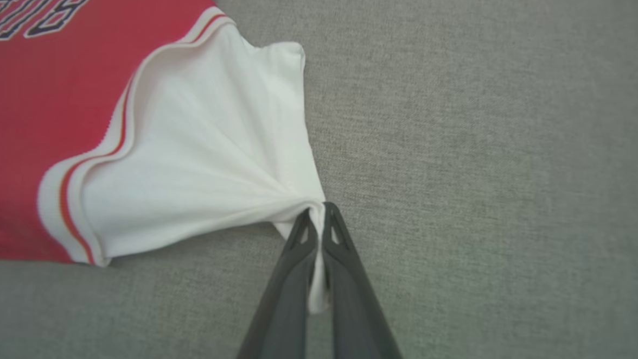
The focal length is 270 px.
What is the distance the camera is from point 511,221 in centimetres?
11.5

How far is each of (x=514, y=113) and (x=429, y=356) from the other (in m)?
0.121

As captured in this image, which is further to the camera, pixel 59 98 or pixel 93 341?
pixel 59 98

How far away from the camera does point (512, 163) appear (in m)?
0.125

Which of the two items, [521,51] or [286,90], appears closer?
[286,90]

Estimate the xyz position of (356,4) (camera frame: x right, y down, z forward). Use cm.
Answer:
(2.3, -10.8, 16.6)

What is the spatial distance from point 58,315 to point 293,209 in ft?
0.364

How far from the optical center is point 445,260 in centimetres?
11.0

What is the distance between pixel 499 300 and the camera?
0.338 ft

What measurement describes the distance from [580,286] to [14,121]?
0.876 feet

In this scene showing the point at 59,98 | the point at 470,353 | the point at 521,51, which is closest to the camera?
the point at 470,353

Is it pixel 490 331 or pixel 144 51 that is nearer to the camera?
pixel 490 331

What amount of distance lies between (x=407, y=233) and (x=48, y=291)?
15.8cm

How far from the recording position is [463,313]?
0.338 ft

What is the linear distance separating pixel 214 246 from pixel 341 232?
59 mm

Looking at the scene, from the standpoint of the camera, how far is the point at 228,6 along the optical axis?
0.164 m

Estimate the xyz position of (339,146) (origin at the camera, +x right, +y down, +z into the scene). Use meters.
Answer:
(0.010, -0.015, 0.128)

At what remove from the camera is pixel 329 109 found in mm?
135

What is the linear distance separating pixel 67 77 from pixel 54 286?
105 mm

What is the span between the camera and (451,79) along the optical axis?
0.144 metres

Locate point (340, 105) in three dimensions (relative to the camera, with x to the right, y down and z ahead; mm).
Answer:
(11, -37, 136)

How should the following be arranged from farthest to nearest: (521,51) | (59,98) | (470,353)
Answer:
(521,51), (59,98), (470,353)

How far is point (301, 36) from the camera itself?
15.3cm
